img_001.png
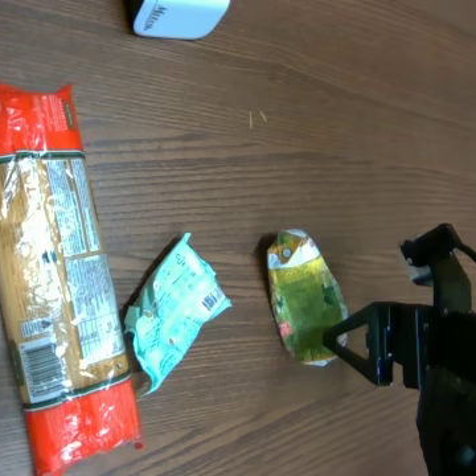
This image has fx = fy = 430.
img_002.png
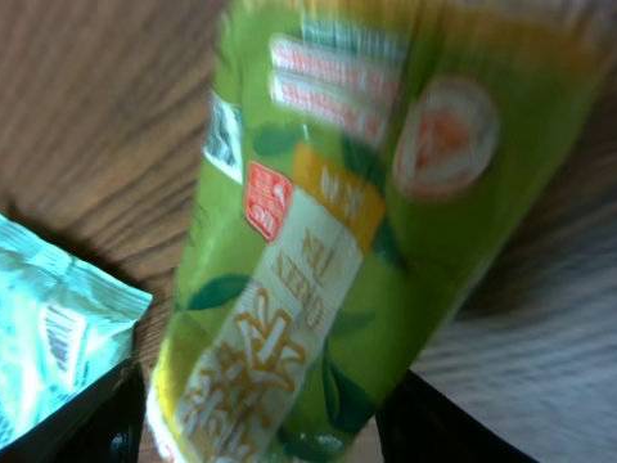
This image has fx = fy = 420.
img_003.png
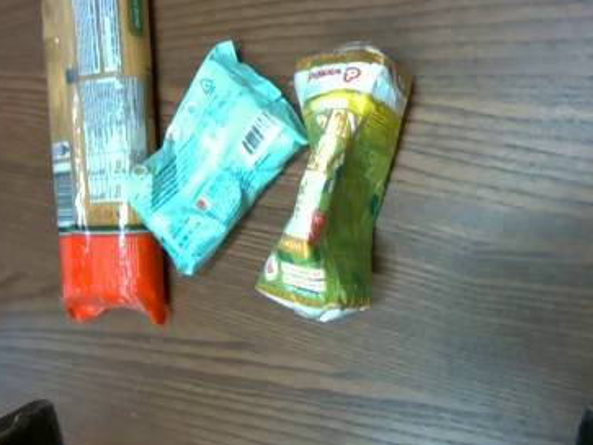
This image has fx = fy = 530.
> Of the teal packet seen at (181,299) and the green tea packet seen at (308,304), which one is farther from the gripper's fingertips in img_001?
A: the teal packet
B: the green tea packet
B
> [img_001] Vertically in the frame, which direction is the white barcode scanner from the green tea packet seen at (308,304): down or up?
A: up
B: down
A
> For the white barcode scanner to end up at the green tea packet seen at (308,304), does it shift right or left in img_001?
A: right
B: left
A
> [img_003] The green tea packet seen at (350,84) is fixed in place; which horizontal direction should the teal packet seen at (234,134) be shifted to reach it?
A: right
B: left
A
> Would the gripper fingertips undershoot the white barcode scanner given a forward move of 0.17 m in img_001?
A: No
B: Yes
B
